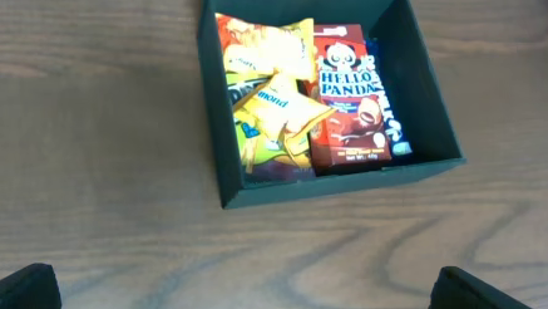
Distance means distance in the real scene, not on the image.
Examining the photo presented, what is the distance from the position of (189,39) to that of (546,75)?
0.436 metres

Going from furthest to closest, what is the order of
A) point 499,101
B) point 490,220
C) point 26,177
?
point 499,101
point 490,220
point 26,177

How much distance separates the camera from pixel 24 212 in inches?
12.77

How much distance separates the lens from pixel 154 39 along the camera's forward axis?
402mm

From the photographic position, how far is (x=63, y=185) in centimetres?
33.9

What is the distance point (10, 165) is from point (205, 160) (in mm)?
168

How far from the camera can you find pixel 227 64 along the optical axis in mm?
354

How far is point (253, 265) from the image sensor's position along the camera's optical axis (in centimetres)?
36.2

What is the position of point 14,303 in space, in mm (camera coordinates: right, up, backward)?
(-50, -29, -75)

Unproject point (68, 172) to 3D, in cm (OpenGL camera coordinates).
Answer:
(-18.1, -1.6, -34.3)

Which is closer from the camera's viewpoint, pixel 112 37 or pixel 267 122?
pixel 267 122

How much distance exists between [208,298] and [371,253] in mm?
158

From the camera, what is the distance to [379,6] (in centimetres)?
42.1

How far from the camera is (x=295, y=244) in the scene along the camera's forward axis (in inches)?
14.85

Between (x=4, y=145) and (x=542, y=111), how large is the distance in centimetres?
57.8

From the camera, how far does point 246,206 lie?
0.368 meters

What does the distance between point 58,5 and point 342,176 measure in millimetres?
323

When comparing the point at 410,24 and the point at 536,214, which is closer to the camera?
the point at 410,24

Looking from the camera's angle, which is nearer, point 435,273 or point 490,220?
point 435,273

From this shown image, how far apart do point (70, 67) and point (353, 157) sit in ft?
0.906

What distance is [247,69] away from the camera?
363 millimetres

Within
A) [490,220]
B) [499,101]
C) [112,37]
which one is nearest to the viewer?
[112,37]

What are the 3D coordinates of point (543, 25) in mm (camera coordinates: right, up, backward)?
(349, 168, -550)
